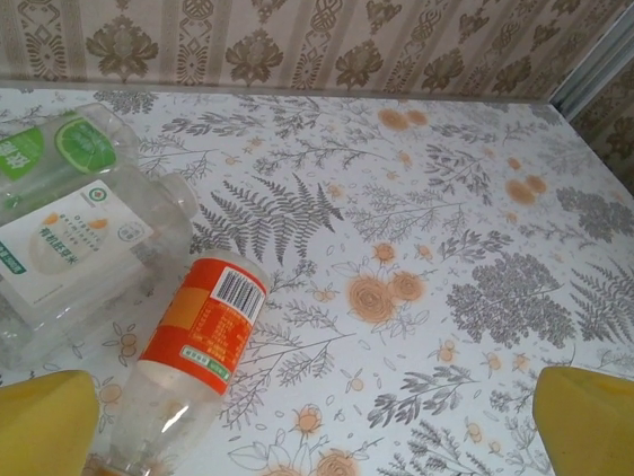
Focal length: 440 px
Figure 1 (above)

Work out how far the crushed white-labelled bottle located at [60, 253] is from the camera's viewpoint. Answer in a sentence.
I'd say 10.5 in.
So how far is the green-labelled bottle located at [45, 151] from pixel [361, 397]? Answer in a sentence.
They're about 11.4 in apart.
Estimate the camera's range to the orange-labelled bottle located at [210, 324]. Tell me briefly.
Close to 10.3 in.
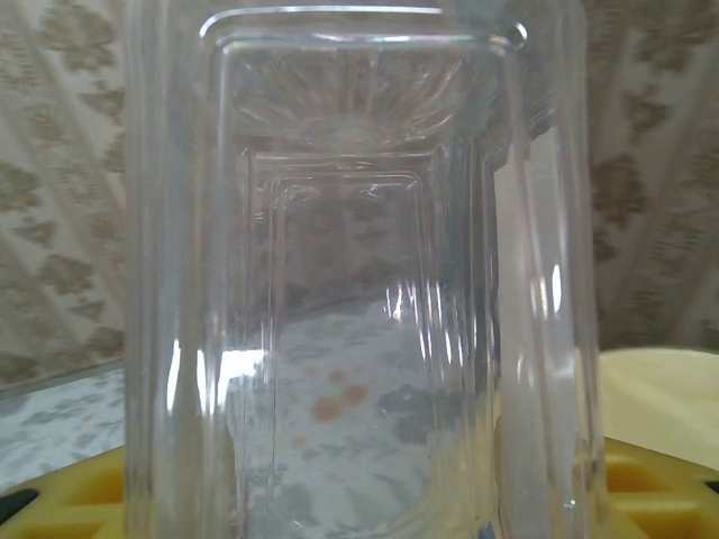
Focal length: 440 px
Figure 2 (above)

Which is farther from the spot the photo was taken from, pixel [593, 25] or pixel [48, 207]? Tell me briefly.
pixel [48, 207]
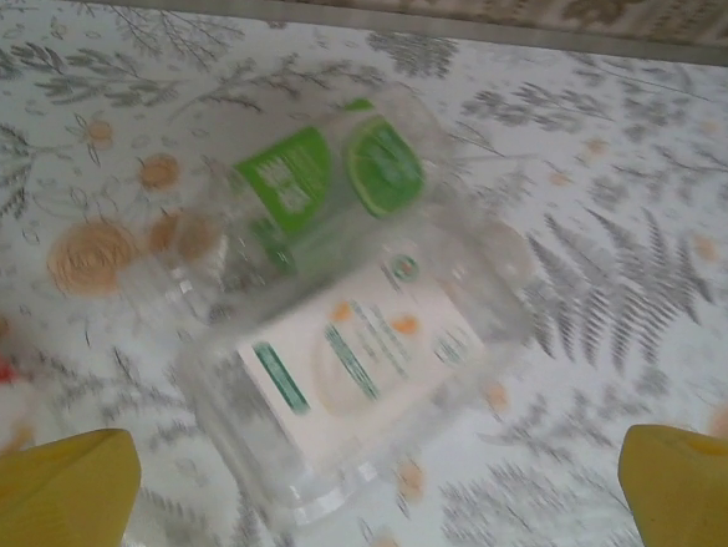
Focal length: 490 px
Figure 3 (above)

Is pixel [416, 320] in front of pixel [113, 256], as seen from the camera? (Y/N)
Y
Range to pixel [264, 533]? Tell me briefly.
Maybe 8.5 in.
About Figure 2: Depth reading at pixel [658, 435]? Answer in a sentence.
That's 11.0 in.
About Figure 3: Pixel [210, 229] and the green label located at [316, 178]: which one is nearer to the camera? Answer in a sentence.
The green label located at [316, 178] is closer.
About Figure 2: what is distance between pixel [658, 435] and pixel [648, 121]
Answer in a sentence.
I'd say 9.2 in.
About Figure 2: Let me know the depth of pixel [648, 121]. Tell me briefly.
About 13.5 in from the camera.
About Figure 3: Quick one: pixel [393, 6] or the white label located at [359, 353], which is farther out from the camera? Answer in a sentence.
Pixel [393, 6] is the farther one.
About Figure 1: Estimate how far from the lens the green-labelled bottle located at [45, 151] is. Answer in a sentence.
I'd say 11.8 in.
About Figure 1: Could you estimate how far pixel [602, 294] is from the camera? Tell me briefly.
Roughly 19.2 in.
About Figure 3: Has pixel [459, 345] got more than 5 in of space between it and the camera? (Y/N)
Y
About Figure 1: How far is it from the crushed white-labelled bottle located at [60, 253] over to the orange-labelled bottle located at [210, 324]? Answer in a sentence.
My estimate is 4.1 in.
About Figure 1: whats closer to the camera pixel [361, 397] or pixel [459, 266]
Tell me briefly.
Pixel [361, 397], I think.
